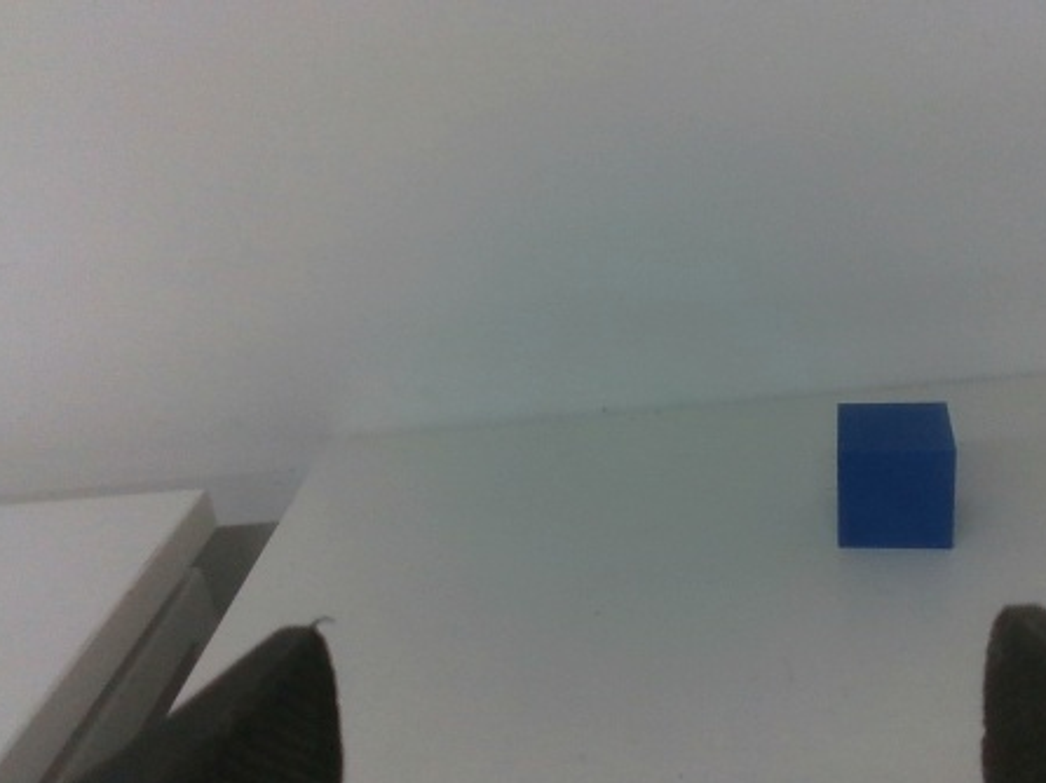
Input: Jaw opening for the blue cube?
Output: 50 millimetres
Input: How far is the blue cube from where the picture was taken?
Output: 471 millimetres
